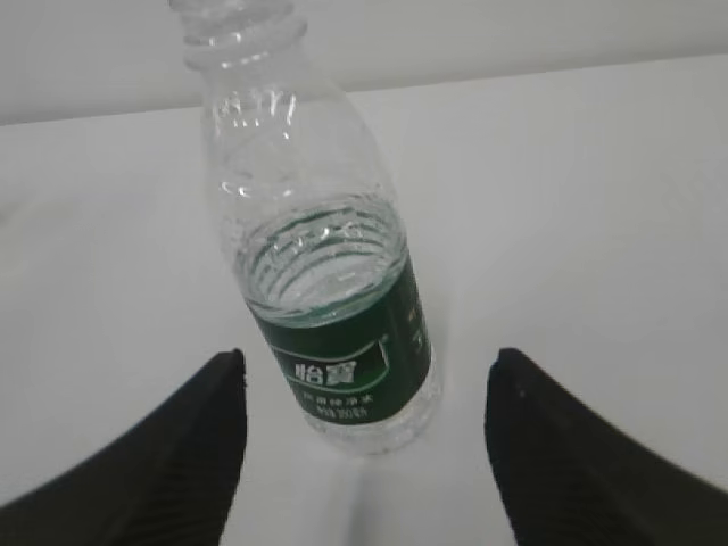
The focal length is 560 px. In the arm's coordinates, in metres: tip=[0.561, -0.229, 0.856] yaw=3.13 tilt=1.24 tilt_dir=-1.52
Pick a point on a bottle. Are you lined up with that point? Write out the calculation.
Bottle: pixel (299, 187)
Going straight down, the gripper lands at: (407, 541)
Offset right in the image ~ -0.018 m
Offset up in the image ~ 0.068 m
Image right, in the arm's axes = (cos(yaw), sin(yaw)) = (cos(3.13), sin(3.13)) = (-1.000, 0.012)
Image up, in the arm's axes = (-sin(yaw), cos(yaw)) = (-0.012, -1.000)
Move = offset right * image right + offset up * image up = -0.018 * (-1.000, 0.012) + 0.068 * (-0.012, -1.000) = (0.017, -0.068) m
Target = tip + move = (0.561, -0.229) + (0.017, -0.068) = (0.578, -0.297) m
Length of the move = sqrt(0.017**2 + (-0.068)**2) = 0.070 m
Lined up (within 0.02 m)? 0.070 >= 0.02, so no
